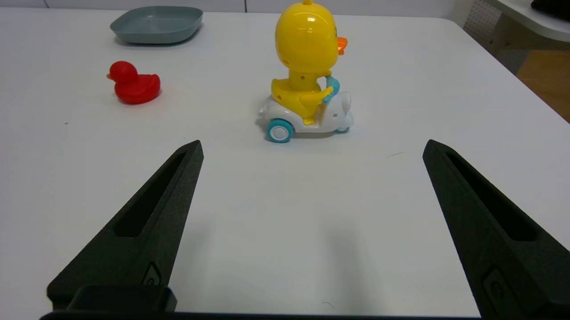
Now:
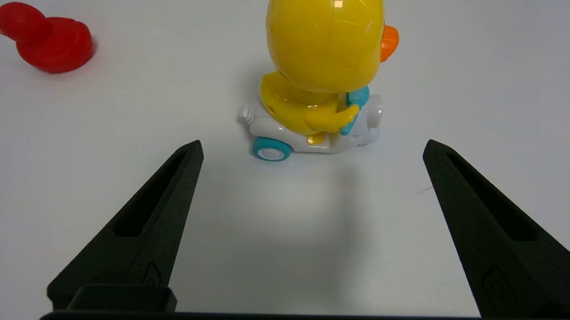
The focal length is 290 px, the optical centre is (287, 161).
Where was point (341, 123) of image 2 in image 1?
[323, 96]
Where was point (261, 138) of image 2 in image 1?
[272, 120]
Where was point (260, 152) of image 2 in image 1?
[271, 132]
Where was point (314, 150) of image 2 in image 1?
[309, 130]
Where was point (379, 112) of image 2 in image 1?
[348, 99]
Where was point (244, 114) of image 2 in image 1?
[260, 111]
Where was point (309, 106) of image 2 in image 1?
[302, 92]
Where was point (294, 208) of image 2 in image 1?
[297, 167]
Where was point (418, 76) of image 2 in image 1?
[381, 99]
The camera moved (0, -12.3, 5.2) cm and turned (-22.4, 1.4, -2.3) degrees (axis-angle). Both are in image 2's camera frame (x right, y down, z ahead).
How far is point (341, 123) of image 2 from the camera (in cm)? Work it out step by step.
Match in image 1: (323, 96)
Lens distortion: small
Without the rotation = (323, 96) rotated by (22.4, -1.4, 2.3) degrees = (328, -40)
Parallax in y = -40 − 123 = -163 px
Pixels from centre = -40 − 161 = -201 px
Depth = (focal length × move down − pixels from centre × move ahead) / parallax = (290 × (-12.3) − (-201) × 5.2) / (-163) = (-3567 − (-1045.2)) / (-163) = -2521.8 / (-163) = 15.5 cm
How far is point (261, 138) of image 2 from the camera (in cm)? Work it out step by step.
Match in image 1: (272, 120)
Lens distortion: small
Without the rotation = (272, 120) rotated by (22.4, -1.4, 2.3) degrees = (266, -10)
Parallax in y = -10 − 138 = -148 px
Pixels from centre = -10 − 161 = -171 px
Depth = (focal length × move down − pixels from centre × move ahead) / parallax = (290 × (-12.3) − (-171) × 5.2) / (-148) = (-3567 − (-889.2)) / (-148) = -2677.8 / (-148) = 18.1 cm
